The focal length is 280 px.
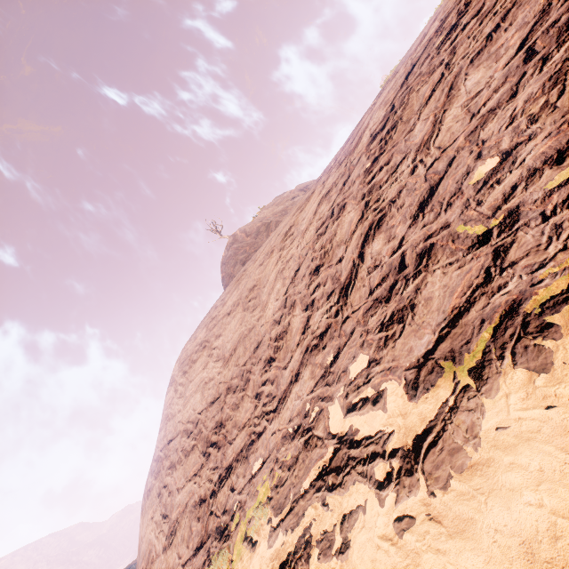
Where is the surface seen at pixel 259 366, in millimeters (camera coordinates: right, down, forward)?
(-793, 2572, 8898)

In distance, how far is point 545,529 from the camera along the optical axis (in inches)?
50.1

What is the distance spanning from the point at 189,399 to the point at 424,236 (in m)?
11.7

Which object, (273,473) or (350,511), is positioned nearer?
(350,511)

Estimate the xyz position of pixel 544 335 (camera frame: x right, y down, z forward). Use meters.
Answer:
(1.76, 0.35, 1.92)

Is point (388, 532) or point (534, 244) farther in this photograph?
point (534, 244)

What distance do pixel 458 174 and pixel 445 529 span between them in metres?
4.02

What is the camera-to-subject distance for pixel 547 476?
140 cm

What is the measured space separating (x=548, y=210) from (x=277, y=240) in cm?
1037

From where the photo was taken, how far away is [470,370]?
7.70ft

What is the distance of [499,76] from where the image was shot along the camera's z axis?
13.3 ft

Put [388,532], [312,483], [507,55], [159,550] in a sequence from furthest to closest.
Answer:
[159,550]
[507,55]
[312,483]
[388,532]

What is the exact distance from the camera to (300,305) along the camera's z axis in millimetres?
7824

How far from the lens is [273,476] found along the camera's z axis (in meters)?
5.03

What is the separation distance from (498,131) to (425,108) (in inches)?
107

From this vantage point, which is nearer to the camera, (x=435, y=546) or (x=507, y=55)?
(x=435, y=546)

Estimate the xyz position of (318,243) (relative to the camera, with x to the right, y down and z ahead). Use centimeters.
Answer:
(99, -120, 825)

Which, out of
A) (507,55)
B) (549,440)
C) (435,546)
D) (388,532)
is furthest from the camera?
(507,55)

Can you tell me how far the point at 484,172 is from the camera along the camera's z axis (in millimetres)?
3510

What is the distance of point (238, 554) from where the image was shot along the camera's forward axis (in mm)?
4520

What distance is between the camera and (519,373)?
1.91 m

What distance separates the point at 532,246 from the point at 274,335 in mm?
7056

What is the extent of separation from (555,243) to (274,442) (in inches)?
221
